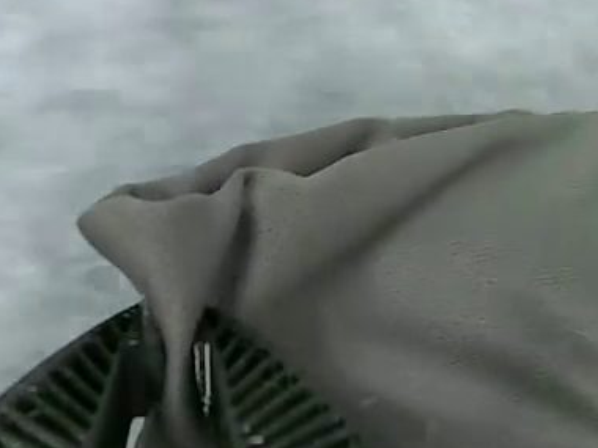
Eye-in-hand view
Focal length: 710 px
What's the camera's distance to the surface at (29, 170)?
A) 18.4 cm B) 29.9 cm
A) 18.4 cm
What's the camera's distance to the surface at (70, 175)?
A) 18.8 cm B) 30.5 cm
A) 18.8 cm
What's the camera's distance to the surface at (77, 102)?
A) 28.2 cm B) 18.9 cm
B) 18.9 cm
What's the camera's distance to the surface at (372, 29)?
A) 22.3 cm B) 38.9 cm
A) 22.3 cm
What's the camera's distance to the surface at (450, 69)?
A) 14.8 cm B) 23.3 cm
B) 23.3 cm
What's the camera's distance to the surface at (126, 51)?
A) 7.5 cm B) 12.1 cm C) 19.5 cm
C) 19.5 cm
